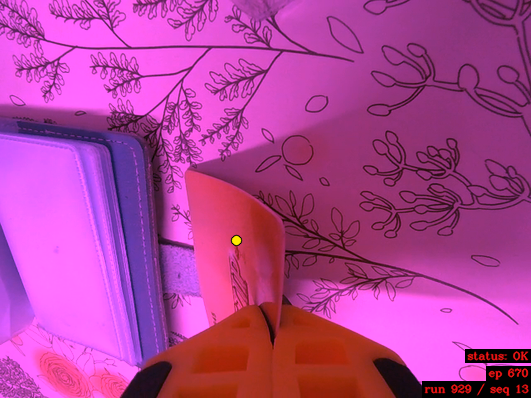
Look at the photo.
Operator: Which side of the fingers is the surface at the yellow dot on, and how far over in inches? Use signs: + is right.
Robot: -0.4
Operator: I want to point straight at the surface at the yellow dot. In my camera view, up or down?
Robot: up
